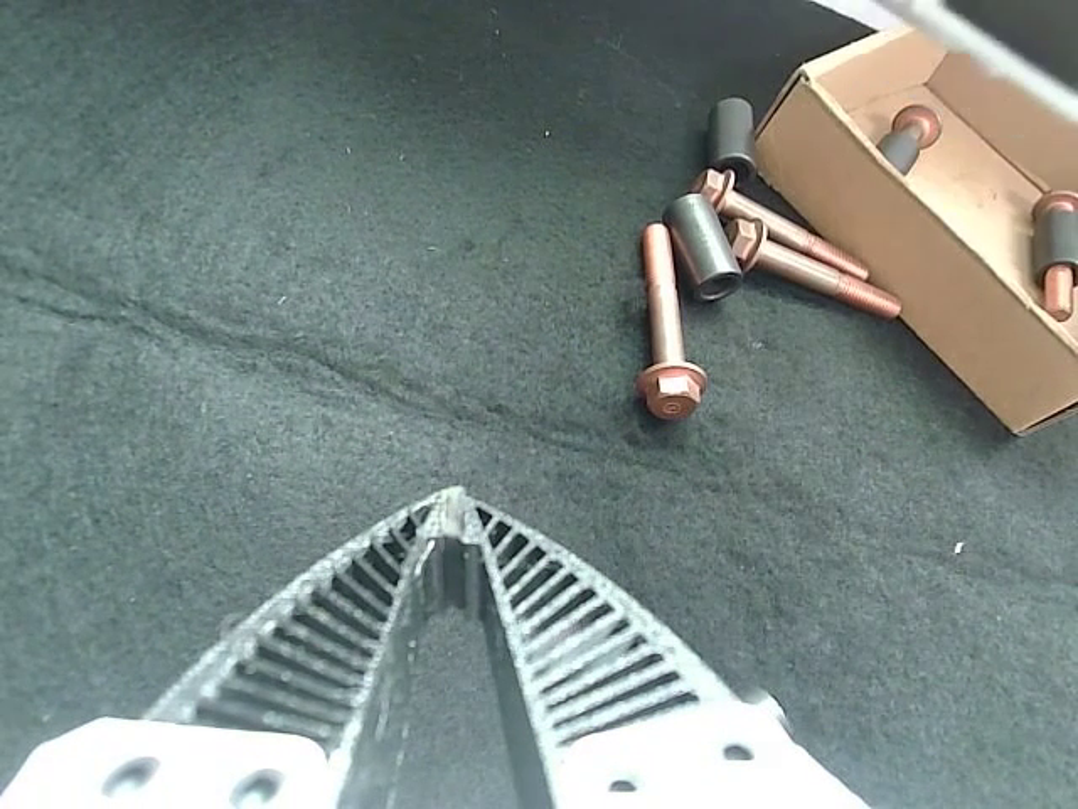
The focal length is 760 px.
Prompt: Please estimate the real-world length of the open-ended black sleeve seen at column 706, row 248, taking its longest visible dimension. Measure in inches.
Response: 1.5 in.

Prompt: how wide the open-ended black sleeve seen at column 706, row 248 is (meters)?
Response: 0.016 m.

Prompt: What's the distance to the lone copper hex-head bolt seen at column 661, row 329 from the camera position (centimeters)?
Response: 23.5 cm.

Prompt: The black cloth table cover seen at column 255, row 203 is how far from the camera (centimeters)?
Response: 22.4 cm.

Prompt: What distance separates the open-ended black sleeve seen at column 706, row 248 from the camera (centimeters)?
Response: 25.0 cm.

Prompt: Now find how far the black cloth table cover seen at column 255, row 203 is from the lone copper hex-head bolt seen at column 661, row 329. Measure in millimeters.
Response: 126 mm.

